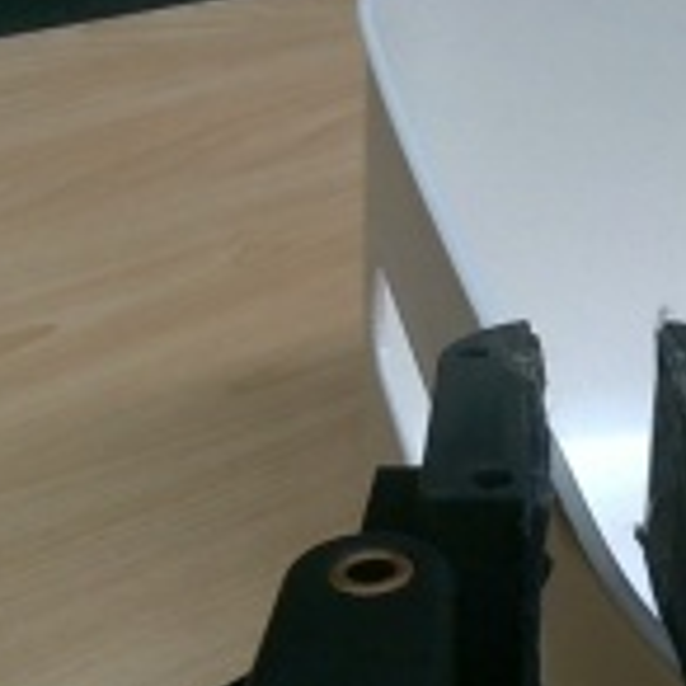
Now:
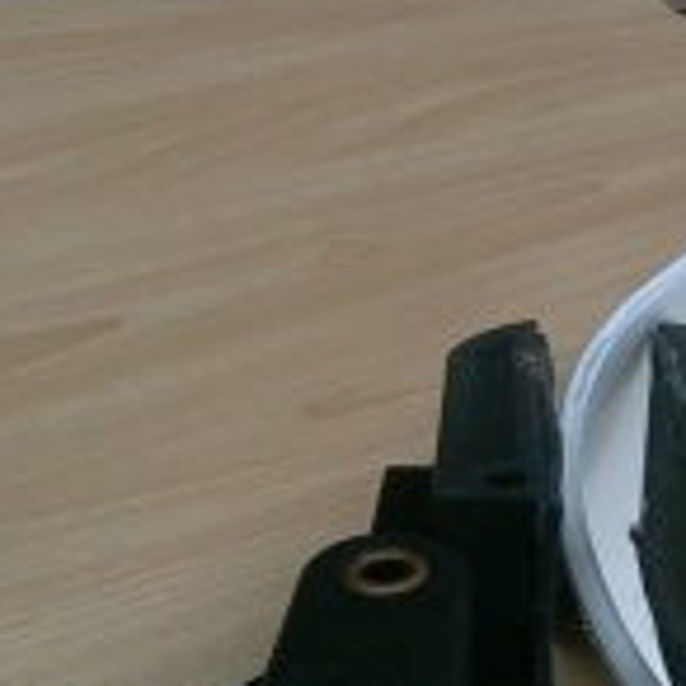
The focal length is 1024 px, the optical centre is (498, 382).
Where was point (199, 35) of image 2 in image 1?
[108, 74]
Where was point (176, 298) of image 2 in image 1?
[104, 303]
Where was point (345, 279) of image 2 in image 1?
[257, 275]
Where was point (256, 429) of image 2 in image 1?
[185, 407]
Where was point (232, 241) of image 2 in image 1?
[152, 251]
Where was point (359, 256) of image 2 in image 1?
[269, 254]
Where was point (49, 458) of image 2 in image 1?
out of view
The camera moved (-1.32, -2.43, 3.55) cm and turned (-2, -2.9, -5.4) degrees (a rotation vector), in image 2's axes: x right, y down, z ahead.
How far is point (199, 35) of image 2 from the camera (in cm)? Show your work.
In image 1: (108, 74)
Lens distortion: small
With the camera's turn undone = (108, 74) rotated by (2, 2.9, 5.4) degrees = (194, 7)
Parallax in y = 7 - 35 = -28 px
Pixels from centre = 7 - 382 = -375 px
Depth = (focal length * move down - pixels from centre * move ahead) / parallax = (1024 * (-2.43) - (-375) * 3.55) / (-28) = (-2488.32 - (-1331.25)) / (-28) = -1157.07 / (-28) = 41.3 cm
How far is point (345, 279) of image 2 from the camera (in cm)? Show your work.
In image 1: (257, 275)
Lens distortion: small
With the camera's turn undone = (257, 275) rotated by (2, 2.9, 5.4) degrees = (323, 220)
Parallax in y = 220 - 279 = -59 px
Pixels from centre = 220 - 382 = -162 px
Depth = (focal length * move down - pixels from centre * move ahead) / parallax = (1024 * (-2.43) - (-162) * 3.55) / (-59) = (-2488.32 - (-575.1)) / (-59) = -1913.22 / (-59) = 32.4 cm
